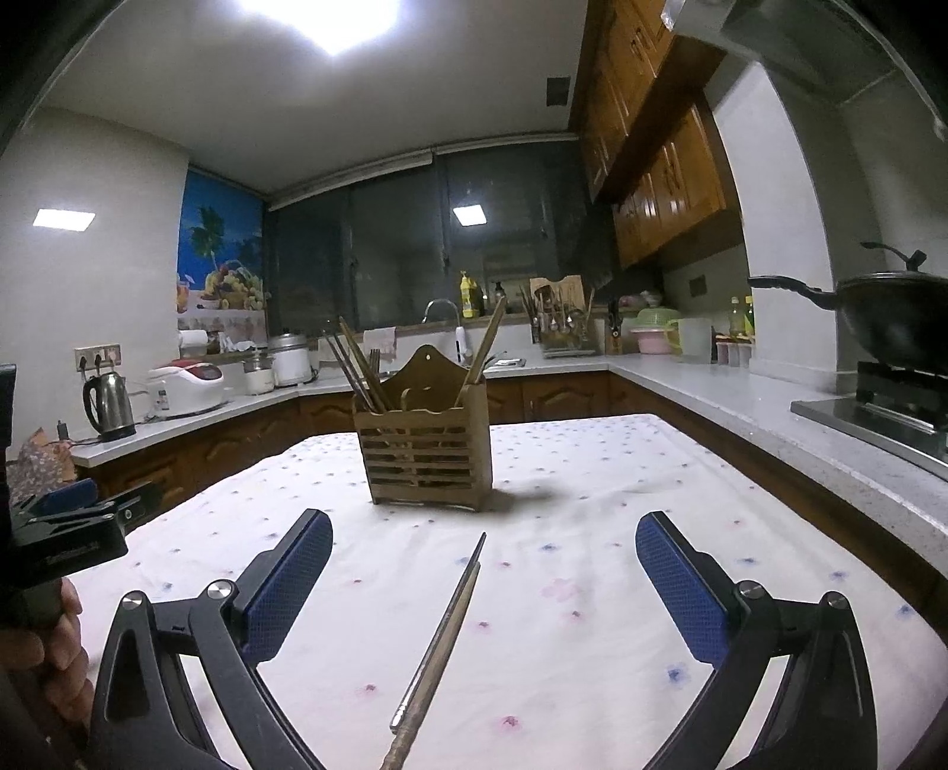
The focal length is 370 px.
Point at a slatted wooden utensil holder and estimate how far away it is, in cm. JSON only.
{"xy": [426, 450], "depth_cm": 39.5}
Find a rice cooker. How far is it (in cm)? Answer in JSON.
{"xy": [185, 386], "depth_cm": 102.2}
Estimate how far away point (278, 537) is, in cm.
33.8
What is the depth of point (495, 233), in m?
2.045
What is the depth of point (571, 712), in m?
0.133
